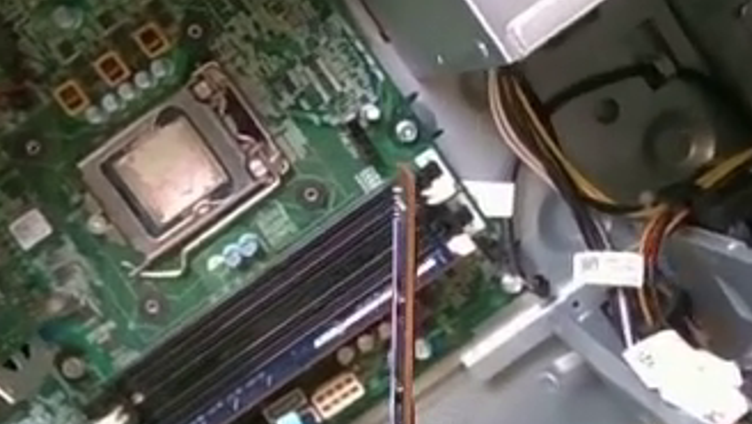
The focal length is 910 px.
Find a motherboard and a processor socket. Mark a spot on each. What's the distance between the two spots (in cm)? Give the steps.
Motherboard: at (60, 195), depth ~ 34.4 cm
Processor socket: at (173, 177), depth ~ 34.0 cm
Difference in the image plane ~ 4.4 cm
Depth difference = 34.4 - 34.0 = 0.4 cm
Total distance = sqrt(difference in the image plane**2 + depth difference**2) = sqrt(4.4**2 + 0.4**2) = 4.4 cm
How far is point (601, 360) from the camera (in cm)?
29.0
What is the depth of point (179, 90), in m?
0.337
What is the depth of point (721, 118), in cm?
36.1
